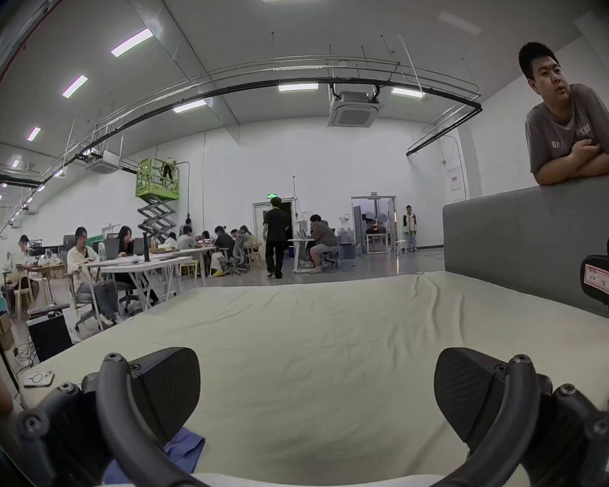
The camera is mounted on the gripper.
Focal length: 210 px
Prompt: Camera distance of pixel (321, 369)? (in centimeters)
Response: 46.5 centimeters or so.

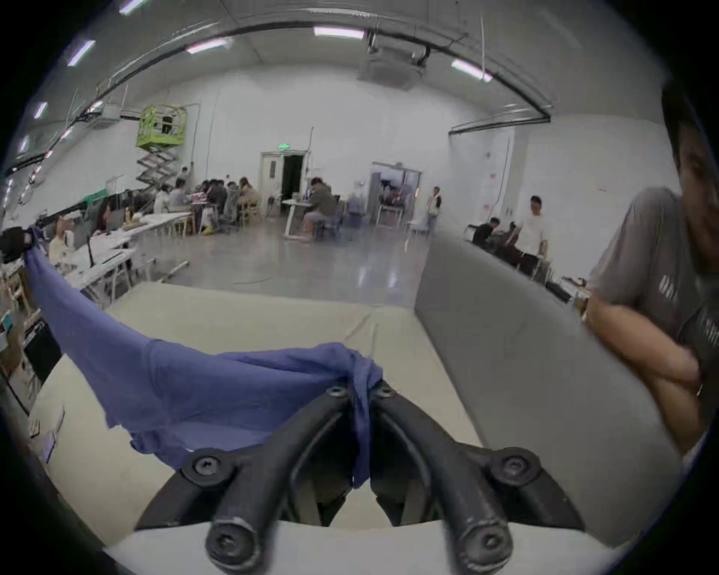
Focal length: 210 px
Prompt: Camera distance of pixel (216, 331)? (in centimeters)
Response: 82.5 centimeters or so.

